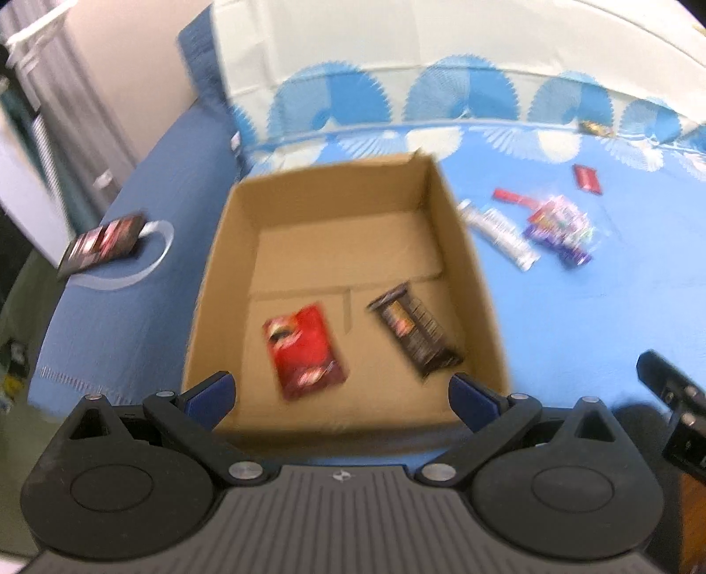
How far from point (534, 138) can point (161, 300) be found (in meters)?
0.767

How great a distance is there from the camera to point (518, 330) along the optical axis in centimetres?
37.7

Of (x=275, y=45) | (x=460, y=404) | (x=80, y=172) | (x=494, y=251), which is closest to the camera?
(x=460, y=404)

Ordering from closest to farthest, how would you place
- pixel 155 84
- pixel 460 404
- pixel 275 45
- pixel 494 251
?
pixel 460 404 → pixel 494 251 → pixel 275 45 → pixel 155 84

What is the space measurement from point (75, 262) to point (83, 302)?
77mm

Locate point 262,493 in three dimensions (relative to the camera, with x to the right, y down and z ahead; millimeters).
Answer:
(-15, 37, 52)

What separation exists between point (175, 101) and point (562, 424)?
3.521 feet

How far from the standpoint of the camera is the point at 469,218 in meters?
0.488

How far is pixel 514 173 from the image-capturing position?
20.90 inches

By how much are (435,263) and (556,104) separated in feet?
1.858

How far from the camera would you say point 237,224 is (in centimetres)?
42.5

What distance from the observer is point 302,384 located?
13.67 inches

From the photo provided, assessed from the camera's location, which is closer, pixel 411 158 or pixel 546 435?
pixel 546 435

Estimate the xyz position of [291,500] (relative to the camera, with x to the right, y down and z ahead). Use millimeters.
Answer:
(-10, 38, 51)

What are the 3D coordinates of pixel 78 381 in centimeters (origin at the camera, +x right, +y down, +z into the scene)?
(-28.7, 9.3, 25.8)

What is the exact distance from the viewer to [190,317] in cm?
41.2

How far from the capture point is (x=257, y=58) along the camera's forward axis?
1.718 feet

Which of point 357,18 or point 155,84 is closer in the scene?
point 357,18

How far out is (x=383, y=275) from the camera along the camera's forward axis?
0.428 meters

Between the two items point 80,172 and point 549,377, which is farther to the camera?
point 80,172

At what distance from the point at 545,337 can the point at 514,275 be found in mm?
102

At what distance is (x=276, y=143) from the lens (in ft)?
2.191

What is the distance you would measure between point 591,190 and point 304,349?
59.0cm
